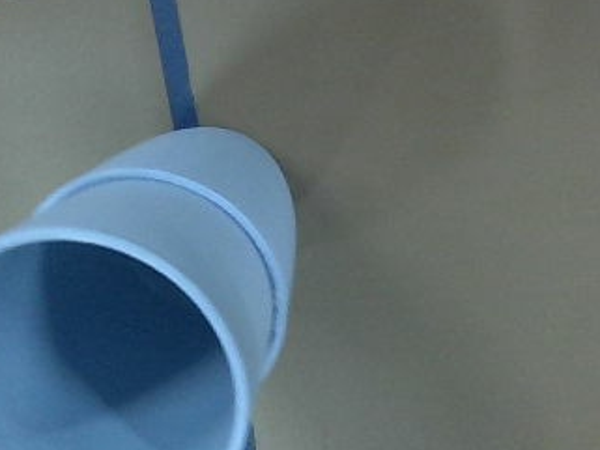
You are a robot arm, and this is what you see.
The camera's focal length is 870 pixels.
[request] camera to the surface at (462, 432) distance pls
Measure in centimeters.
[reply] 36.3
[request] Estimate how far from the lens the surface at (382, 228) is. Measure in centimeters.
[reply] 33.9
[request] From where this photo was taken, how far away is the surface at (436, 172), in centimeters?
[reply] 32.9
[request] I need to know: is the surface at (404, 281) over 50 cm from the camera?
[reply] no
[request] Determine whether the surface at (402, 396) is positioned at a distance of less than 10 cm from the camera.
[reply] no
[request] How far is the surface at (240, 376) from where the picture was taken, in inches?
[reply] 8.0
